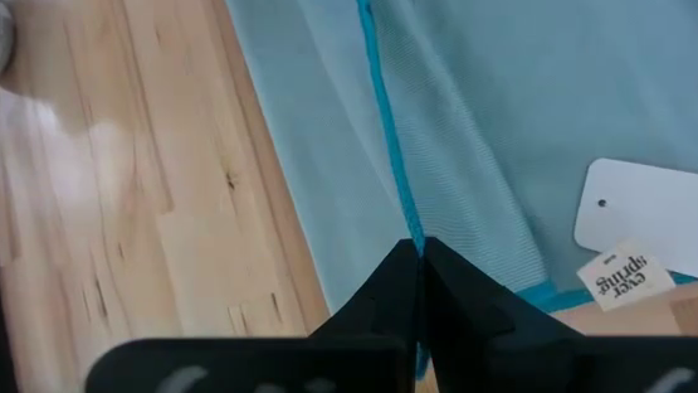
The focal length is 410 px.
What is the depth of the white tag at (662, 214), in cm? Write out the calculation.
Real size ≈ 3.1 cm
Edge pixels: (653, 253), (673, 170)
Size in the image = √((673 - 653)² + (253 - 170)²) = 85 px
Depth = focal length × real size / size in the image = 410 × 3.1 / 85 = 15.0 cm
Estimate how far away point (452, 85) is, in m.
0.179
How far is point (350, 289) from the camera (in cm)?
20.6
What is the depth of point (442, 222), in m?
0.181
